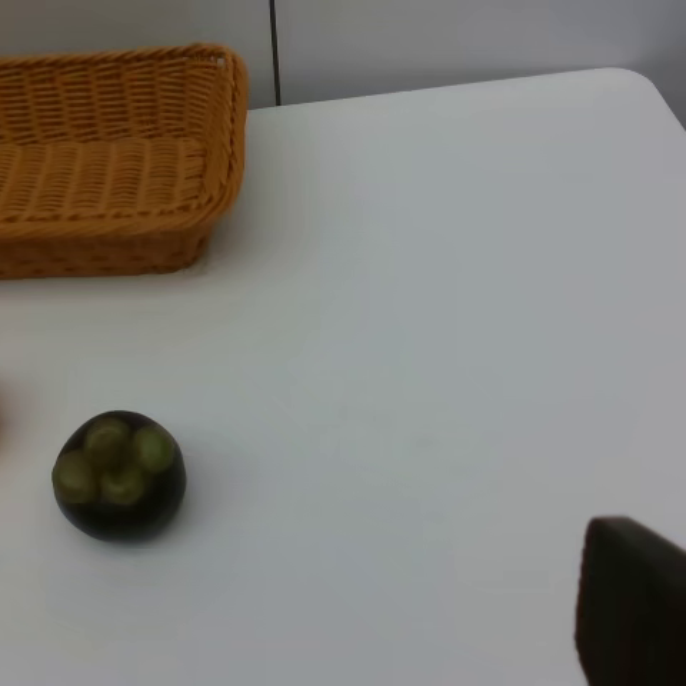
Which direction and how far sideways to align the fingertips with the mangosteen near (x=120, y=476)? left by 45 millimetres
